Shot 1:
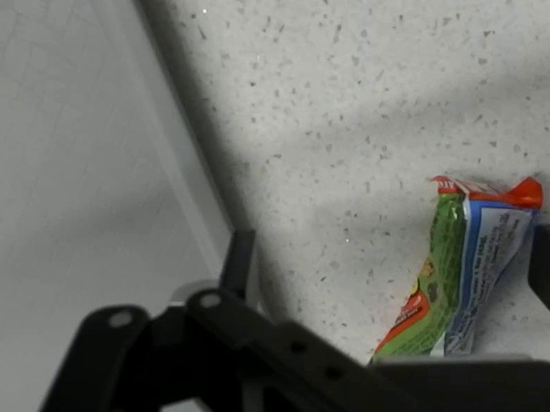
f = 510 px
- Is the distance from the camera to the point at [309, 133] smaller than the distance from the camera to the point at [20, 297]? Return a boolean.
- true
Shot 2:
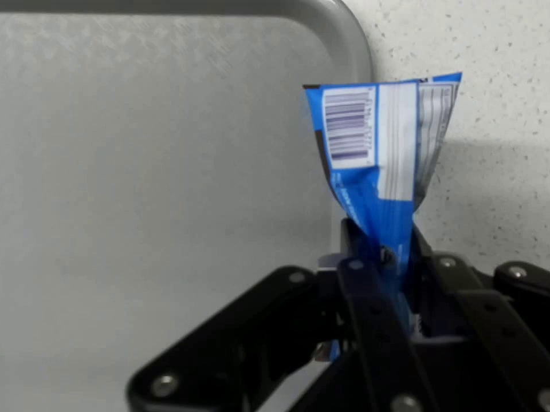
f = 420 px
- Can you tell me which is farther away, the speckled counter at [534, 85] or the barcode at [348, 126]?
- the speckled counter
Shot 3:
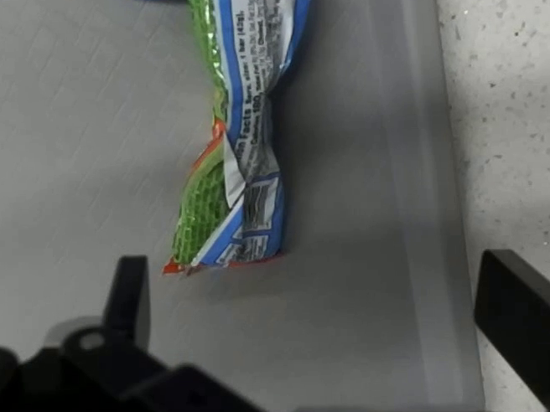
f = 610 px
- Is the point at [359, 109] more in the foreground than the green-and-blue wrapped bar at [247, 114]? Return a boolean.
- false
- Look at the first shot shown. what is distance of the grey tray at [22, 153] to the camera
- 212 millimetres
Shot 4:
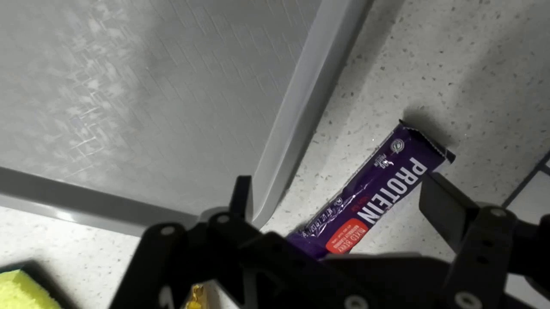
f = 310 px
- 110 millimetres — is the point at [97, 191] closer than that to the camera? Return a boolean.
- false
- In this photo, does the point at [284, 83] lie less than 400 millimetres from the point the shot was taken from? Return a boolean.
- true
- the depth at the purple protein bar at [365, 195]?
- 222 millimetres
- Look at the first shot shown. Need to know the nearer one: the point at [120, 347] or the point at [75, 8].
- the point at [120, 347]
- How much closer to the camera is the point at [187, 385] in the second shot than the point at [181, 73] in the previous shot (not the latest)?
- 156 millimetres
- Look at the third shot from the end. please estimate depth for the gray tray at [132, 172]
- 276 millimetres
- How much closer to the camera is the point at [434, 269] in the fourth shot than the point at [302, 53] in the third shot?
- 156 millimetres
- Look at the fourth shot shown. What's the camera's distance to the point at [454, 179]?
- 241 millimetres
